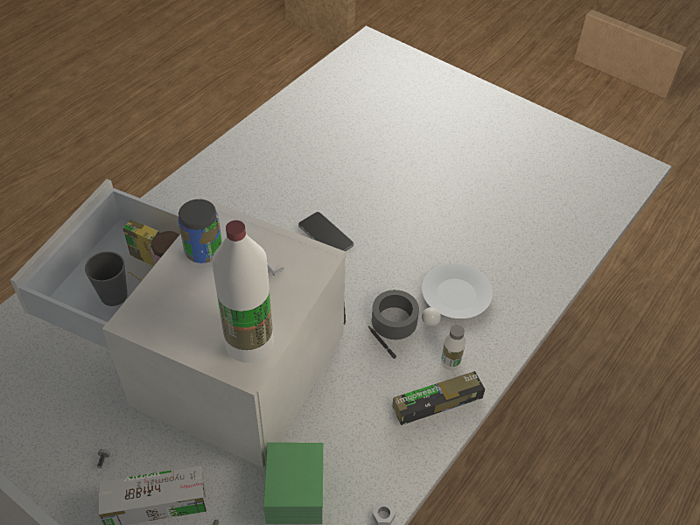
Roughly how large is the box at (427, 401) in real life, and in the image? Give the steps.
Actual size ≈ 19.6 cm
Endpoints: (395, 412), (481, 383)
Size in the image = sqrt((481 - 395)^2 + (412 - 383)^2) = 91 px
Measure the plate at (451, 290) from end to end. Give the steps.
Actual size ≈ 16.3 cm
Endpoints: (422, 290), (492, 290)
Size in the image = 492 - 422 = 70 px
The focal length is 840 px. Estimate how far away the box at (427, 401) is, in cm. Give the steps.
Distance = focal length * actual size / size in the image = 840 * 19.6 / 91 = 180.9 cm
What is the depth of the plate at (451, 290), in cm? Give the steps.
Distance = focal length * actual size / size in the image = 840 * 16.3 / 70 = 195.6 cm
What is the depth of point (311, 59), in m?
3.553
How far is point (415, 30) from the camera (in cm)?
370.8
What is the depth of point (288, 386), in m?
1.614
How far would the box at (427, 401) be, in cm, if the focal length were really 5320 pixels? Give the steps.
Distance = focal length * actual size / size in the image = 5320 * 19.6 / 91 = 1145.8 cm
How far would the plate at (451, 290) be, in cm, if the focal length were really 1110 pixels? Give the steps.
Distance = focal length * actual size / size in the image = 1110 * 16.3 / 70 = 258.5 cm
